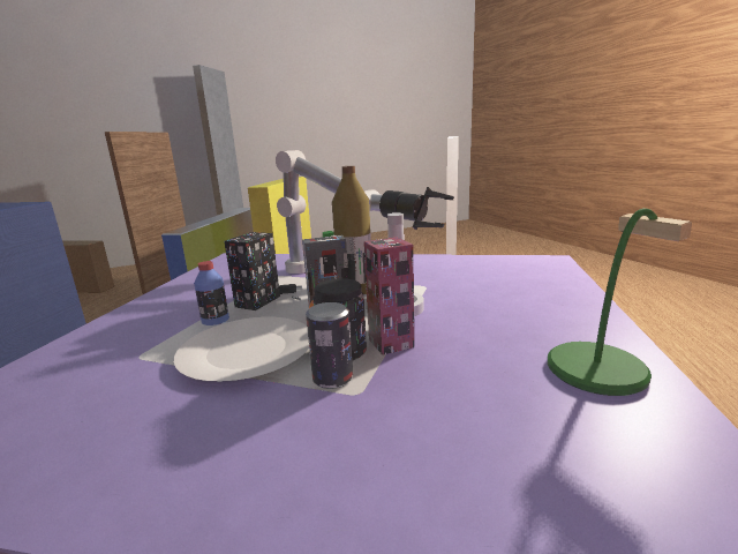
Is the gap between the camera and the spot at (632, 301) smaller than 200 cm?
No.
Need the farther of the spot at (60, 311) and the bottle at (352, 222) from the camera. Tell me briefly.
The spot at (60, 311), I'd say.
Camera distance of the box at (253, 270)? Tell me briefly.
Roughly 93.9 cm from the viewpoint.
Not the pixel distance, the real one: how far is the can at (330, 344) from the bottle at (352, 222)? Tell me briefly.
About 39.3 cm.
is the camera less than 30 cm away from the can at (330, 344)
No.
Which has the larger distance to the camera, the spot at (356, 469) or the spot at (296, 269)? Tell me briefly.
The spot at (296, 269) is the more distant one.
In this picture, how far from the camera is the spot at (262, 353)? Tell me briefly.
It's about 75.4 cm away.
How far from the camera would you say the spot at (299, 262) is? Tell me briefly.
That's 120.6 cm.
